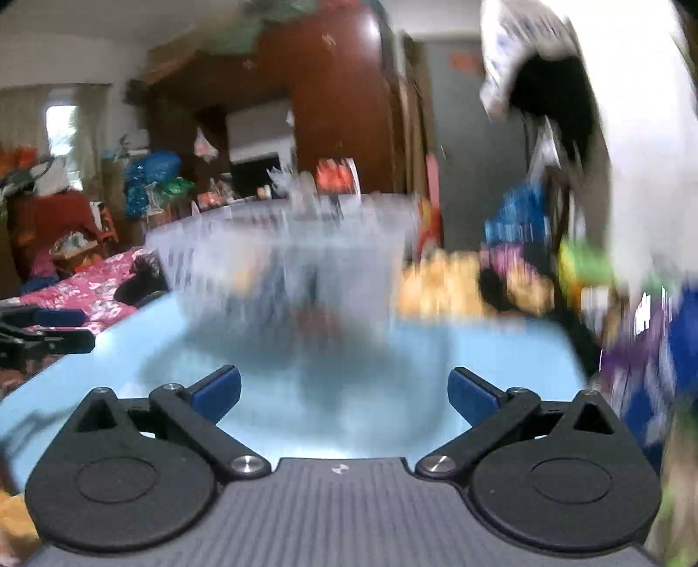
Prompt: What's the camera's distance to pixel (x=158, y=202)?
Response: Approximately 2777 mm.

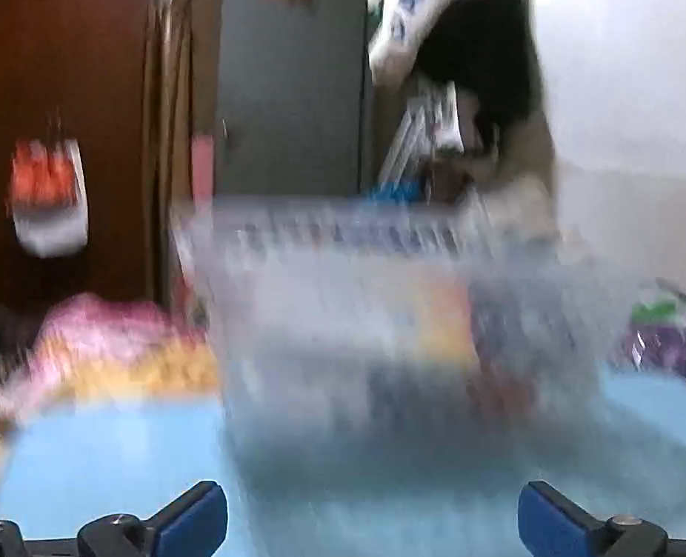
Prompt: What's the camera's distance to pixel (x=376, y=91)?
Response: Approximately 2858 mm.

